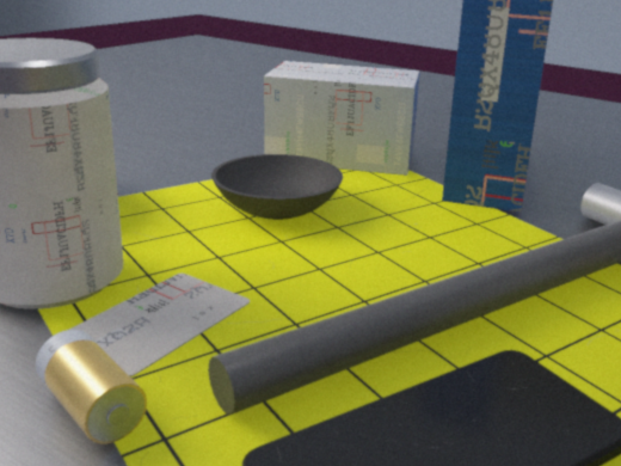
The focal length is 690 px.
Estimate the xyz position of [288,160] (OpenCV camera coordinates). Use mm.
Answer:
(-17, -56, 535)

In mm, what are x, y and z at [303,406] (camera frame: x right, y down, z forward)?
(-3, 75, 303)

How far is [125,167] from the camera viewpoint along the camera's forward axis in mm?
579

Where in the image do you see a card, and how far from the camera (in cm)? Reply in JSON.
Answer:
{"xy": [160, 320], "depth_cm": 36.3}

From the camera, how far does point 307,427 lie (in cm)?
27.9

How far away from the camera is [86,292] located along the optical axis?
1.229 feet

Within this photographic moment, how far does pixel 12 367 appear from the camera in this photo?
12.88 inches

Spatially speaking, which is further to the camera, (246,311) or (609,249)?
(609,249)

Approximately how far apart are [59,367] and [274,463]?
0.323 feet

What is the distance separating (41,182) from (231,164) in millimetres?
194

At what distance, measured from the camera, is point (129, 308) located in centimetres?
37.3

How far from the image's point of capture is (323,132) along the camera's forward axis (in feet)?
1.894

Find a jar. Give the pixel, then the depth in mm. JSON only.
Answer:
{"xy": [34, 169], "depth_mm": 336}

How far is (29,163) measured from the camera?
33.4cm

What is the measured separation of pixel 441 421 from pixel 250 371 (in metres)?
0.081

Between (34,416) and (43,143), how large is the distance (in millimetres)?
125

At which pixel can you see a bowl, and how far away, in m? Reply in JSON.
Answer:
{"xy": [277, 183], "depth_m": 0.531}

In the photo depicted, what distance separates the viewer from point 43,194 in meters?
0.342
